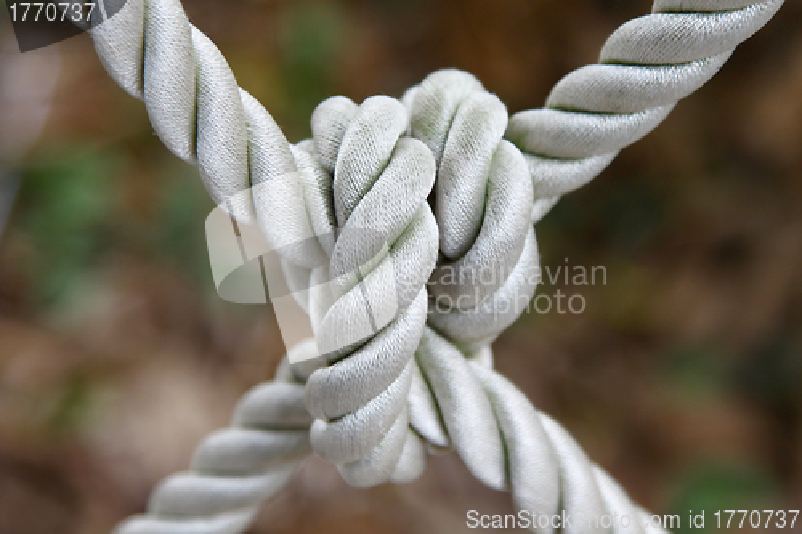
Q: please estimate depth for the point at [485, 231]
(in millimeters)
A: 165 millimeters.
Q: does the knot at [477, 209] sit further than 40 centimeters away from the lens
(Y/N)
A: N.
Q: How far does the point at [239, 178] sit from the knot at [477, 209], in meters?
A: 0.043 meters.
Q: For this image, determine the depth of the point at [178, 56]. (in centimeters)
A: 14.9 centimeters.
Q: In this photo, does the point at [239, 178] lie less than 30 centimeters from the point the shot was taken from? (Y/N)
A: Y.
